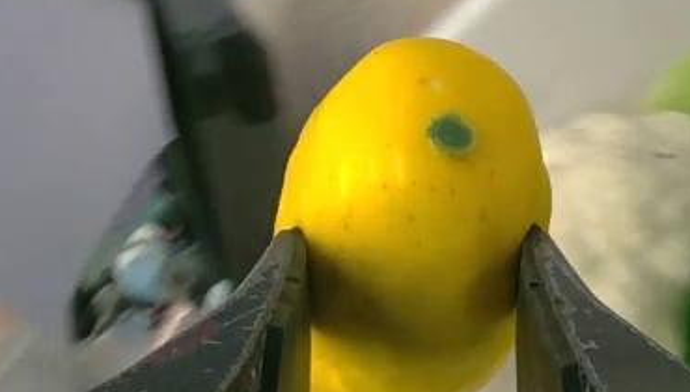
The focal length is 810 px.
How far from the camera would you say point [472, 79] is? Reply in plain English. 13.3 cm or so.
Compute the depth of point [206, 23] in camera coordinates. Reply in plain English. Its depth is about 46.3 cm.
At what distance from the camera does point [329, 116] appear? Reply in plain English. It's roughly 13.7 cm from the lens.
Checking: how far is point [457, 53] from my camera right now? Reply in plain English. Roughly 13.7 cm from the viewpoint.
